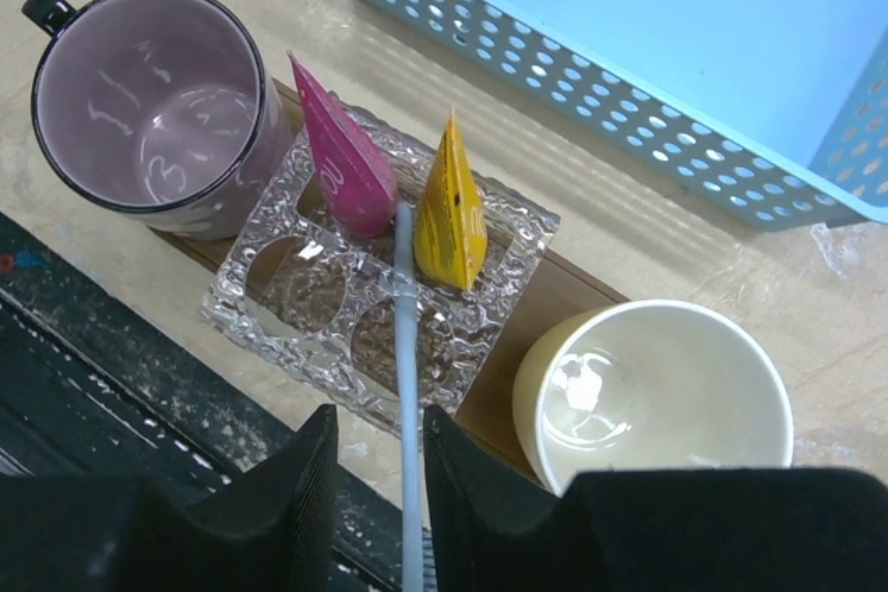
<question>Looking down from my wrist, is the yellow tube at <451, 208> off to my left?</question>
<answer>nope</answer>
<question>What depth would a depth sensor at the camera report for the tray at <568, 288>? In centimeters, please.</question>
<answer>29.6cm</answer>
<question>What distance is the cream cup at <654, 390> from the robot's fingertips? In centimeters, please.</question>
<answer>16.7cm</answer>
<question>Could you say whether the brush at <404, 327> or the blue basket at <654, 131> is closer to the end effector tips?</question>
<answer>the brush</answer>
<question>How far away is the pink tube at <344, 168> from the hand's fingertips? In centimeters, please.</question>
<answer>7.7cm</answer>
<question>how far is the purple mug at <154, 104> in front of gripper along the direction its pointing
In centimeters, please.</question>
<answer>18.8cm</answer>
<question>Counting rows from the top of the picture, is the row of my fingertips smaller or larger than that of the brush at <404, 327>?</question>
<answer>larger</answer>
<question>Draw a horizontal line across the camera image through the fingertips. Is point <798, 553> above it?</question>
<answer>nope</answer>
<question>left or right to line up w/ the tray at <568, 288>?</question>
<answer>right</answer>
